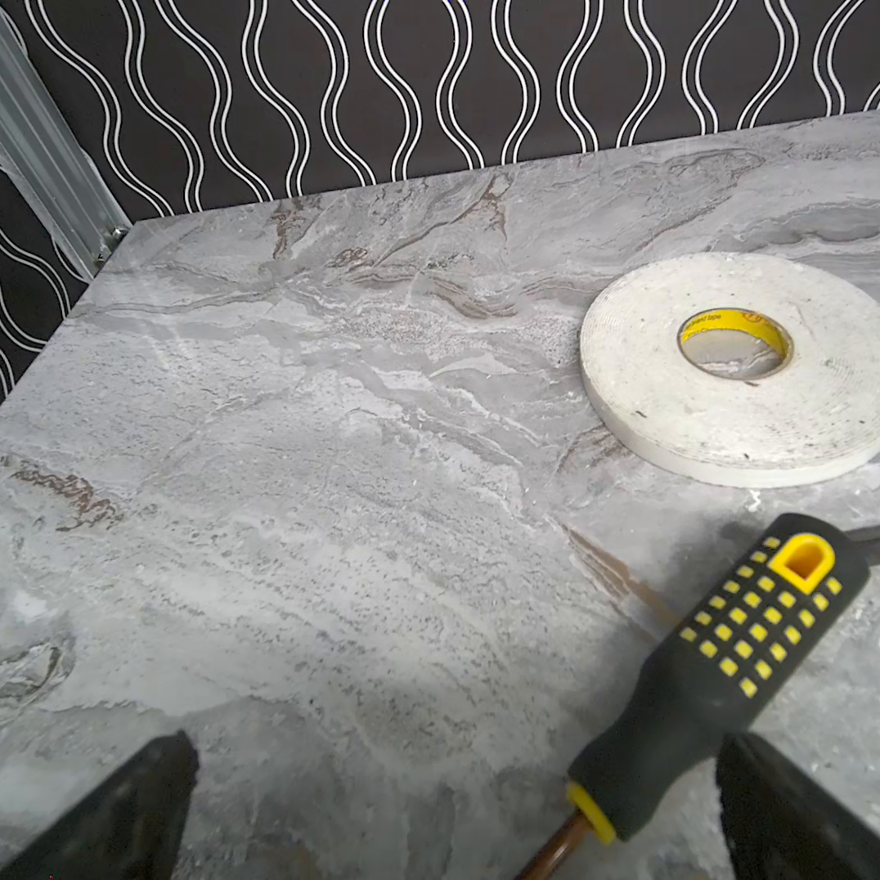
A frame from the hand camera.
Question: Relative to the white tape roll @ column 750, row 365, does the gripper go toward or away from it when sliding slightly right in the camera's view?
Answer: Toward

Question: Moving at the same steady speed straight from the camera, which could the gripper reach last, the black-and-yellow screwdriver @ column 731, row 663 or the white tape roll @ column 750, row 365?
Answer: The white tape roll

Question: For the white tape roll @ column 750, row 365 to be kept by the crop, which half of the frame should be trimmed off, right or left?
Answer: Left

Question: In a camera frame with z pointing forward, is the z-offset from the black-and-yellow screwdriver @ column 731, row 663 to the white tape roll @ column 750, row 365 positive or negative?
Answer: Positive

